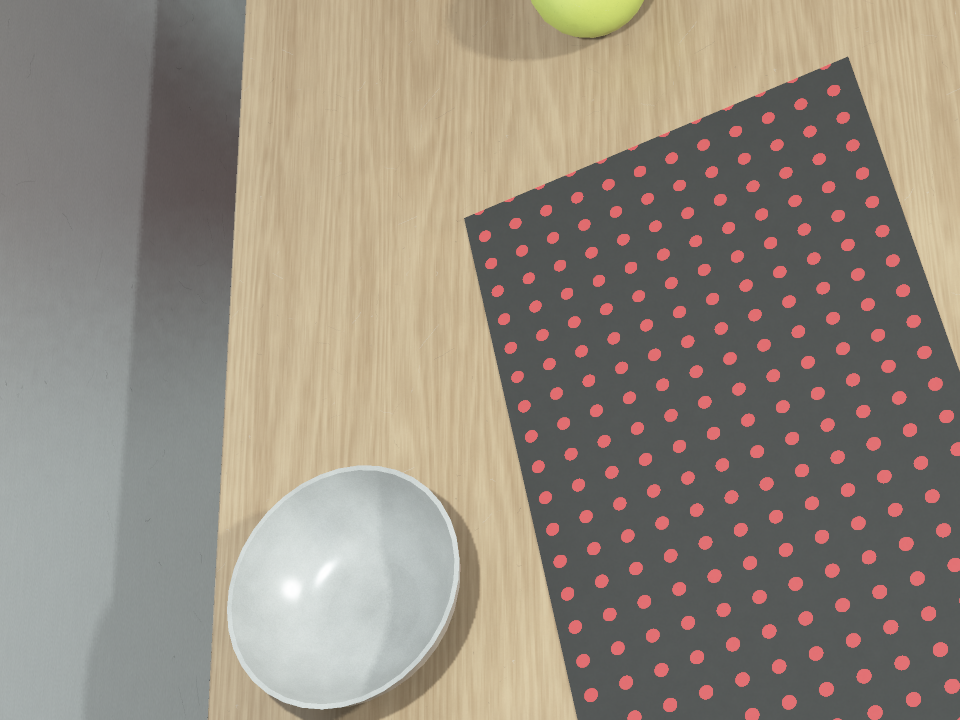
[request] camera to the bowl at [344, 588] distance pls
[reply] 1.37 m.
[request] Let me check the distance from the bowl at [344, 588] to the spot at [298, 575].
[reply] 0.03 m.
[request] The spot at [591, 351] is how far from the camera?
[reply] 1.38 m.
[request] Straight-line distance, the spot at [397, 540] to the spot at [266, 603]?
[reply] 0.09 m.
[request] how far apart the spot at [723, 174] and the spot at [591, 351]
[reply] 0.13 m.
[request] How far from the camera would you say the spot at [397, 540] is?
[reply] 1.37 m.
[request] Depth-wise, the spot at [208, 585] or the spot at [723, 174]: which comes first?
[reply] The spot at [723, 174].
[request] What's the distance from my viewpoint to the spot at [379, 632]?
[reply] 1.35 m.
